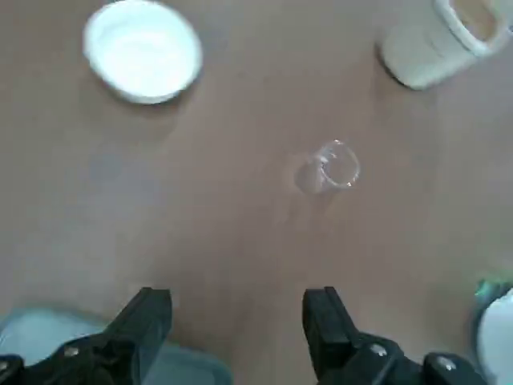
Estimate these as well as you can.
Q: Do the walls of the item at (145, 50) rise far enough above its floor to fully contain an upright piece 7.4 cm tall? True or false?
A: false
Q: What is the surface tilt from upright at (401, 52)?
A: 4°
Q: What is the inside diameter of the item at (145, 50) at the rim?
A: 11.3 cm
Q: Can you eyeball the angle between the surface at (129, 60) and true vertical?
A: 84°
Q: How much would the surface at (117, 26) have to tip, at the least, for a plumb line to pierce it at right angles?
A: 74°
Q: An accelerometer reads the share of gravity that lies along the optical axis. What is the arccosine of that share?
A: 23°
